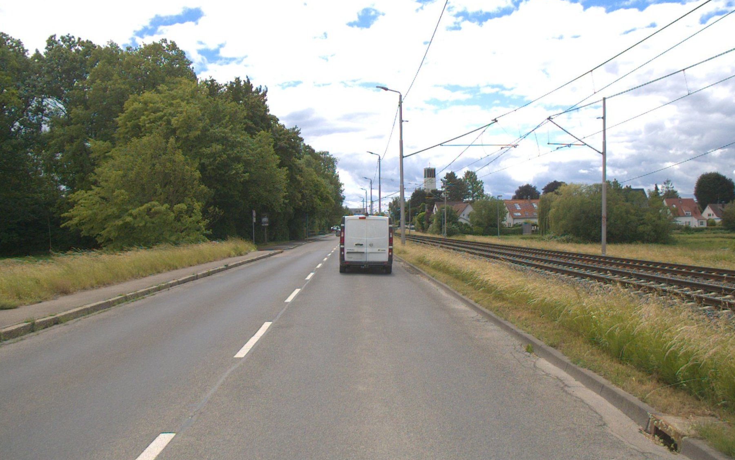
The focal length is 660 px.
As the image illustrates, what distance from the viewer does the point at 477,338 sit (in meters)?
9.38

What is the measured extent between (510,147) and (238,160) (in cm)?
2536

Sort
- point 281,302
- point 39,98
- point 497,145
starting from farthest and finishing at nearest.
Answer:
point 39,98, point 497,145, point 281,302

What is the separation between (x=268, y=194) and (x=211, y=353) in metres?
46.4

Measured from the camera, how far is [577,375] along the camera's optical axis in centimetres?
702

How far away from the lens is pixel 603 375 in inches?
260

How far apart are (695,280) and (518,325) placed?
11379 millimetres

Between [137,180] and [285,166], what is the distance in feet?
72.6

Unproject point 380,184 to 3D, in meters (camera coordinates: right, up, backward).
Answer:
(1.42, 4.53, -69.55)

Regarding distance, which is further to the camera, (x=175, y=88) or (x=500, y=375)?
(x=175, y=88)

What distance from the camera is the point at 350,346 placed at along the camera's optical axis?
8661 mm

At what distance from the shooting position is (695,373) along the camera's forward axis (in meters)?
5.78

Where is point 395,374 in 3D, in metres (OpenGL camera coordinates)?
(0.30, -1.49, -7.15)

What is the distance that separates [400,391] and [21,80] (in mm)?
68983

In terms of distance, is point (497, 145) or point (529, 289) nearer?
point (529, 289)

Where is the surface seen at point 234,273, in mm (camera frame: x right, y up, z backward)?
(-4798, -1511, -23807)

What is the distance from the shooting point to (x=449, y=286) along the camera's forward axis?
16.7 metres

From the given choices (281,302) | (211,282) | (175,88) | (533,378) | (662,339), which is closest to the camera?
(662,339)

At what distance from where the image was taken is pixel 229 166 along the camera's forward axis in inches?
2024

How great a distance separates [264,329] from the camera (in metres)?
10.1

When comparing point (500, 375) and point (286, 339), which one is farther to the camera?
point (286, 339)

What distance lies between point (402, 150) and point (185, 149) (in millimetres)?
20662

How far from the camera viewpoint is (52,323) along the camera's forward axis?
435 inches
